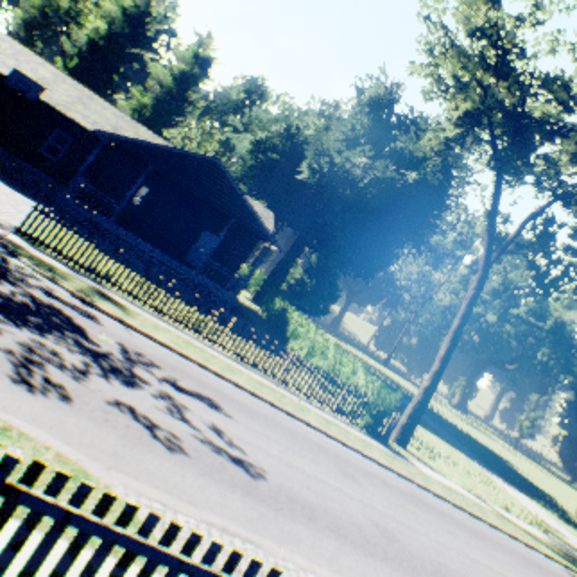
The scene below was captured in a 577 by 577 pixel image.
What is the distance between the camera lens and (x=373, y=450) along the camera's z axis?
20.2 meters

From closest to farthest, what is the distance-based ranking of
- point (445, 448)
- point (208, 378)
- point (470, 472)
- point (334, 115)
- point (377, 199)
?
point (208, 378) → point (470, 472) → point (445, 448) → point (377, 199) → point (334, 115)

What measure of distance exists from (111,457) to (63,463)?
1.14 meters

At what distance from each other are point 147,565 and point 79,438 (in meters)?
4.27

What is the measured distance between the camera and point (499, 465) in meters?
44.3

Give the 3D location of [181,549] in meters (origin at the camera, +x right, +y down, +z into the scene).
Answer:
(-0.79, 2.05, 5.31)

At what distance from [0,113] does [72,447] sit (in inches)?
1200

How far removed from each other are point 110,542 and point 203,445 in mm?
6645

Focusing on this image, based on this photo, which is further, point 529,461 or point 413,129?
point 529,461

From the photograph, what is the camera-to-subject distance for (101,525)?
5115mm

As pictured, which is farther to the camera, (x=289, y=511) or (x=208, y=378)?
(x=208, y=378)

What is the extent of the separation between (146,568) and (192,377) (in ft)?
35.7

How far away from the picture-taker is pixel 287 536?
9960 mm

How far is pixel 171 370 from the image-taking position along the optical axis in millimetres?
15505

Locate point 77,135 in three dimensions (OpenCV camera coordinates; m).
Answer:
(-11.84, -9.07, 34.56)

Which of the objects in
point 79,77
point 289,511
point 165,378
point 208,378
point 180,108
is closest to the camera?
point 289,511

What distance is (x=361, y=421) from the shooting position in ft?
74.8

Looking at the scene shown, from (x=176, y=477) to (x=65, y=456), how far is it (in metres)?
2.00

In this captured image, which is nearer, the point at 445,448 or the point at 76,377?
the point at 76,377

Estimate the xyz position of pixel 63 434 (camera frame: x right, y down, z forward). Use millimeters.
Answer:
(-2960, 1881, 8988)

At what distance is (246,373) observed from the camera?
65.6 feet

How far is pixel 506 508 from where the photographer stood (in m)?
25.9

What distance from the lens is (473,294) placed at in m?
25.3
